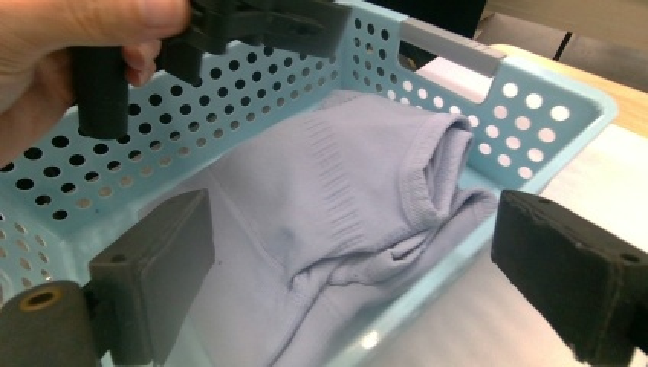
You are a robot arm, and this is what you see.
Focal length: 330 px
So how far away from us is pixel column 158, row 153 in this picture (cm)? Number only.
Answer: 24.1
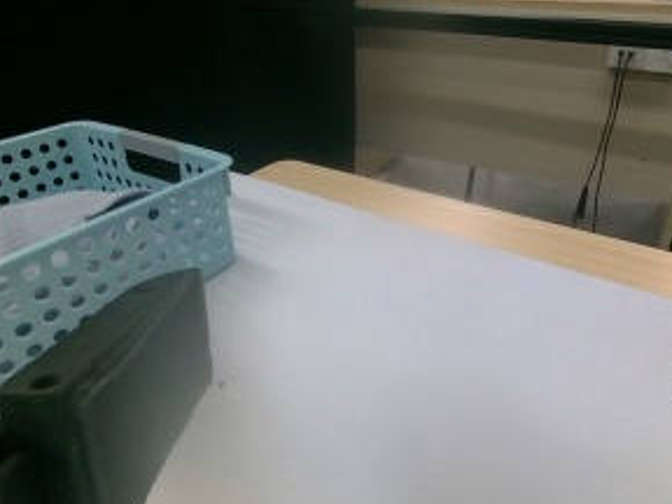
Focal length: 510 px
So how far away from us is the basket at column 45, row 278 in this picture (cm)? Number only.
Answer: 29.3
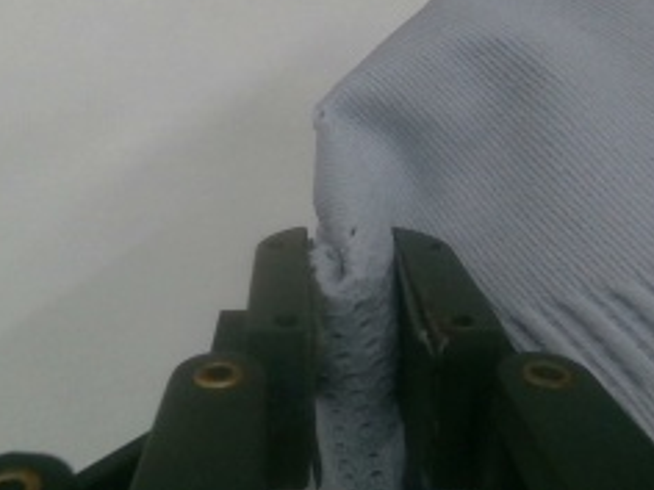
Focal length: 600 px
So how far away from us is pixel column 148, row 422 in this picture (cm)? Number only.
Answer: 12.5
